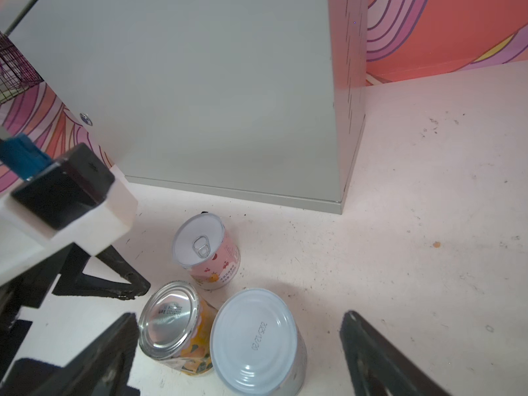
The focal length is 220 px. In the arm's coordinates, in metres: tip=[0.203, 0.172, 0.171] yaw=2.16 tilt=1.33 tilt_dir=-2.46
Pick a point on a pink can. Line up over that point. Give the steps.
Pink can: pixel (204, 248)
Going straight down, the gripper lands at: (286, 380)
Gap right in the picture ≈ -0.079 m
Gap up in the picture ≈ 0.128 m
Picture right, in the arm's axes = (cos(yaw), sin(yaw)) = (cos(2.16), sin(2.16)) = (-0.556, 0.831)
Picture up, in the arm's axes = (-sin(yaw), cos(yaw)) = (-0.831, -0.556)
Move = gap right * picture right + gap up * picture up = -0.079 * (-0.556, 0.831) + 0.128 * (-0.831, -0.556) = (-0.062, -0.137) m
Target = tip + move = (0.203, 0.172) + (-0.062, -0.137) = (0.141, 0.035) m
Distance to move = sqrt((-0.062)^2 + (-0.137)^2) = 0.150 m
Lined up already (within 0.02 m)? 0.150 >= 0.02, so no
